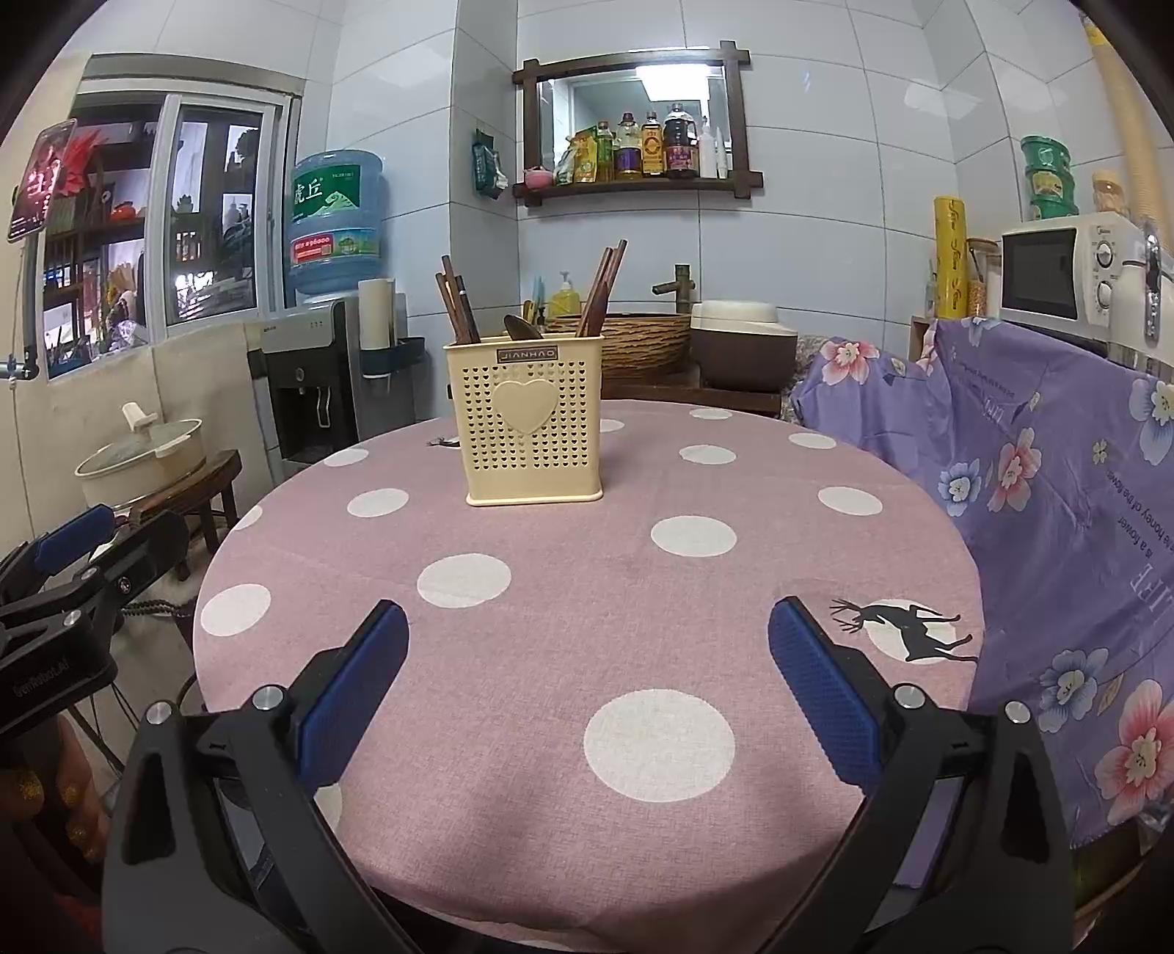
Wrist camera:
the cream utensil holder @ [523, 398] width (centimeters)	12.9
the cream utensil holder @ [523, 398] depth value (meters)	0.391
